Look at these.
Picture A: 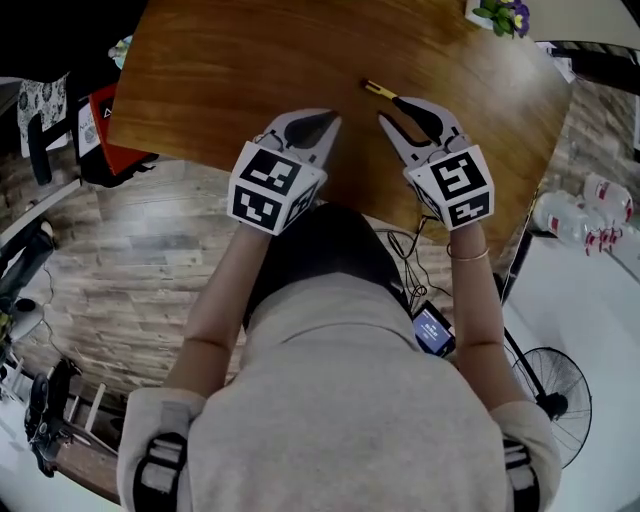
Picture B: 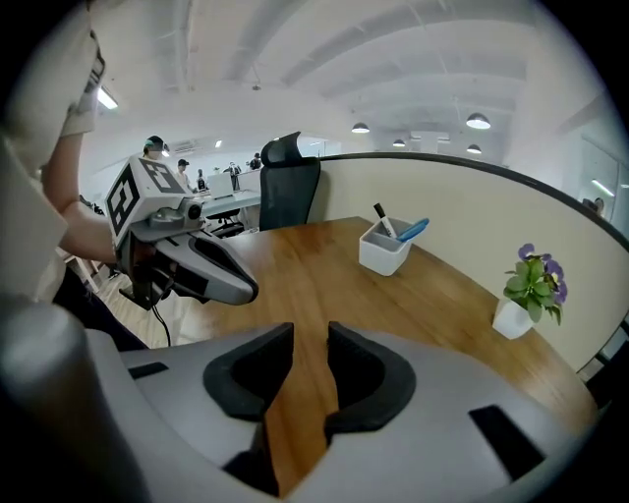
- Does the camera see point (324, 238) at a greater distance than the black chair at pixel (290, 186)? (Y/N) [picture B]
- N.
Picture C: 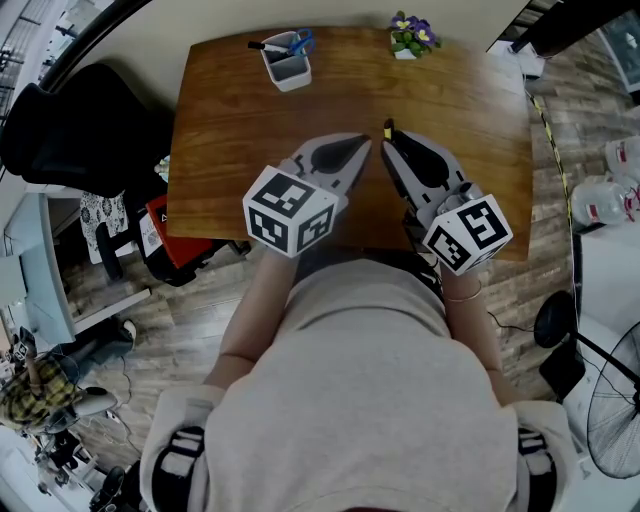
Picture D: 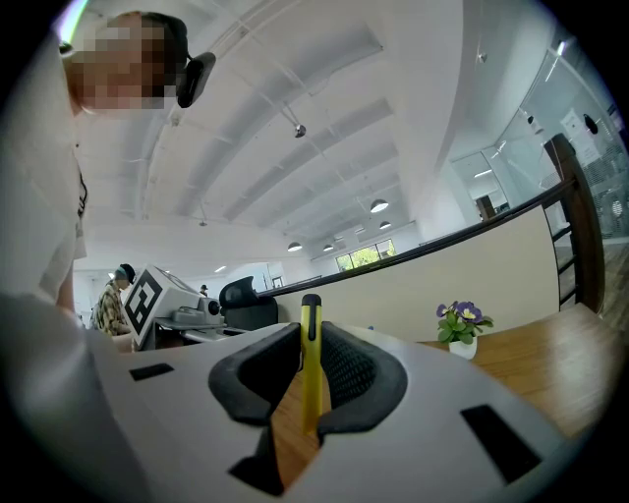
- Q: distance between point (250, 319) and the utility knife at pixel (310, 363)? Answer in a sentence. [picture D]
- The distance separating point (250, 319) and the utility knife at pixel (310, 363) is roughly 87.4 centimetres.
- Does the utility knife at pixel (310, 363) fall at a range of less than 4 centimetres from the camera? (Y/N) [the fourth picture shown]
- N.
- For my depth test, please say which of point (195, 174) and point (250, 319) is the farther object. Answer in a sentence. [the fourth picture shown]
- Given point (195, 174) and point (250, 319), the farther one from the lens is point (195, 174).
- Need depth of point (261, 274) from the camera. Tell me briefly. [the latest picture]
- The camera is separated from point (261, 274) by 567.3 centimetres.
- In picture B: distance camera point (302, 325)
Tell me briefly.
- From the lens, point (302, 325) is about 20.5 centimetres away.
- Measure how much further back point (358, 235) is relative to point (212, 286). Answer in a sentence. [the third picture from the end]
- Behind point (212, 286), at a greater camera distance, sits point (358, 235), by 36.0 centimetres.
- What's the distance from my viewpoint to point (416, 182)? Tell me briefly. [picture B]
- The camera depth at point (416, 182) is 41.3 centimetres.
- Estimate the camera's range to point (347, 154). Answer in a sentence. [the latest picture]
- Seen from the camera, point (347, 154) lies at a depth of 322.2 centimetres.
